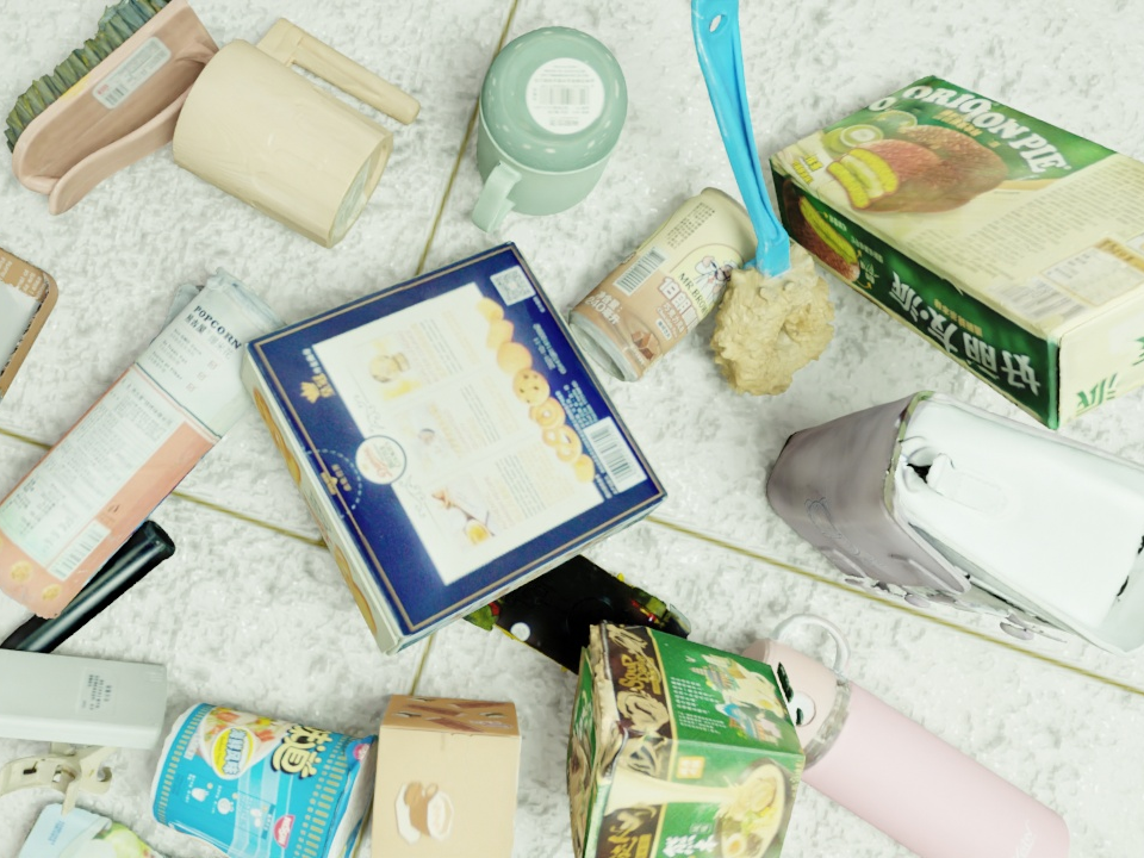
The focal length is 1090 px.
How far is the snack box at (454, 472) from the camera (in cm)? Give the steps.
Opposite edges: (381, 289), (529, 581)
Actual size ≈ 18.4 cm
Size in pixels = √((529 - 381)² + (581 - 289)²) = 327 px
Distance from the camera = focal length · actual size / size in pixels = 1090 · 18.4 / 327 = 61.3 cm
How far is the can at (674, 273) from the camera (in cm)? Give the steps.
Opposite edges: (591, 358), (746, 211)
Actual size ≈ 12.7 cm
Size in pixels = √((746 - 591)² + (358 - 211)²) = 214 px
Distance from the camera = focal length · actual size / size in pixels = 1090 · 12.7 / 214 = 64.7 cm
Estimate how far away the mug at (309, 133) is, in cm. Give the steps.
Opposite edges: (197, 76), (380, 180)
Actual size ≈ 12.6 cm
Size in pixels = √((380 - 197)² + (180 - 76)²) = 210 px
Distance from the camera = focal length · actual size / size in pixels = 1090 · 12.6 / 210 = 65.4 cm
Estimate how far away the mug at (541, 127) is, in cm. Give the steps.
Opposite edges: (550, 27), (550, 215)
Actual size ≈ 10.9 cm
Size in pixels = 215 - 27 = 188 px
Distance from the camera = focal length · actual size / size in pixels = 1090 · 10.9 / 188 = 63.2 cm
